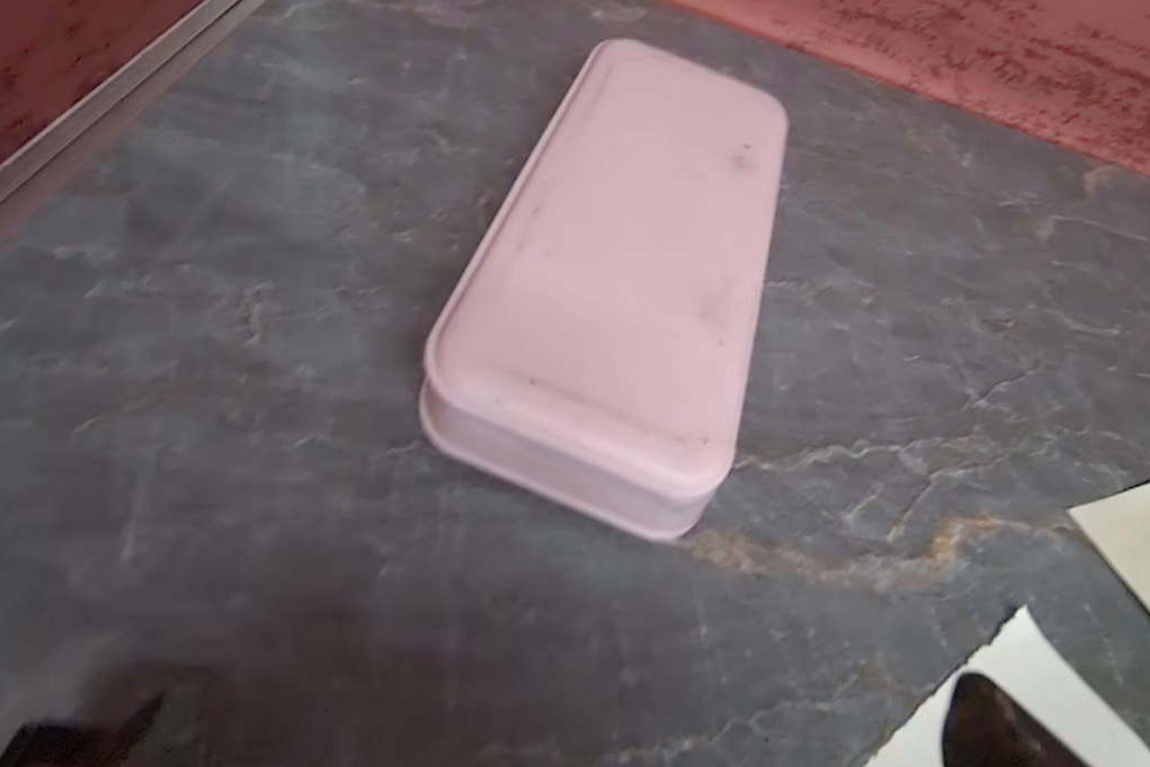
From this vantage point, how far off is the pink case in mm? Leave out the unit.
218
From this photo, how wide is the pink case in mm? Leave out the unit.
87
